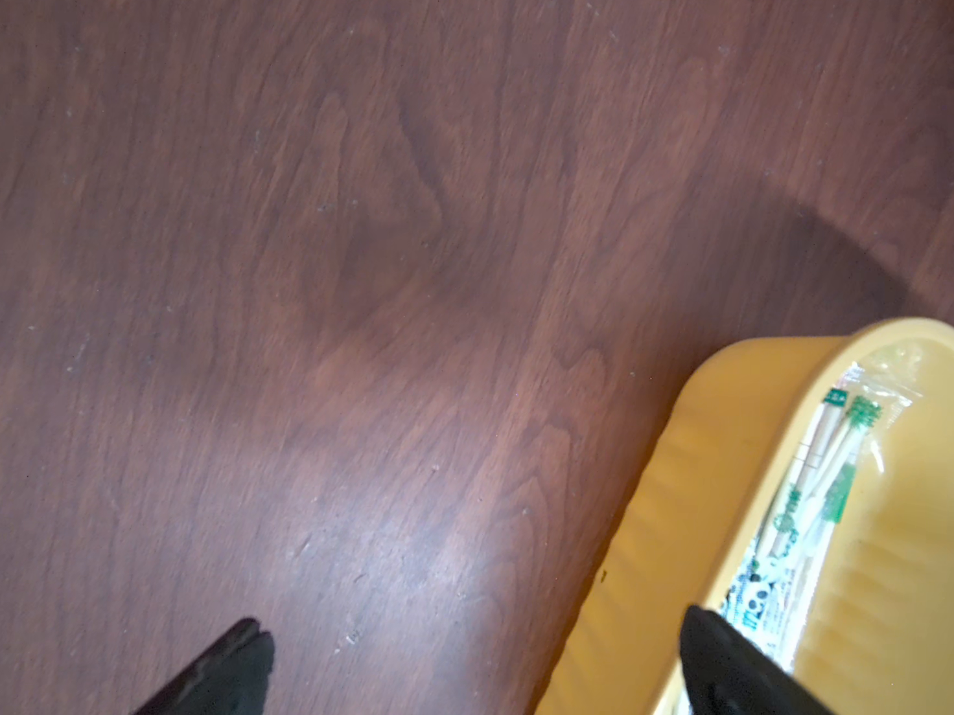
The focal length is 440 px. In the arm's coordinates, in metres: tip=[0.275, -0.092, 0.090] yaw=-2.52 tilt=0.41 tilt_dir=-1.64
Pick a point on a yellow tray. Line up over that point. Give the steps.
Yellow tray: pixel (951, 537)
Spot straight below the gripper: (431, 482)
Error right in the image ≈ 0.229 m
Error up in the image ≈ -0.035 m
Image right, in the arm's axes = (cos(yaw), sin(yaw)) = (cos(-2.52), sin(-2.52)) = (-0.813, -0.582)
Image up, in the arm's axes = (-sin(yaw), cos(yaw)) = (0.582, -0.813)
Move = error right × image right + error up × image up = 0.229 × (-0.813, -0.582) + (-0.035) × (0.582, -0.813) = (-0.207, -0.105) m
Target = tip + move = (0.275, -0.092) + (-0.207, -0.105) = (0.068, -0.197) m
Distance to move = √((-0.207)² + (-0.105)²) = 0.232 m
Lined up to begin with (within 0.02 m)? 0.232 ≥ 0.02, so no
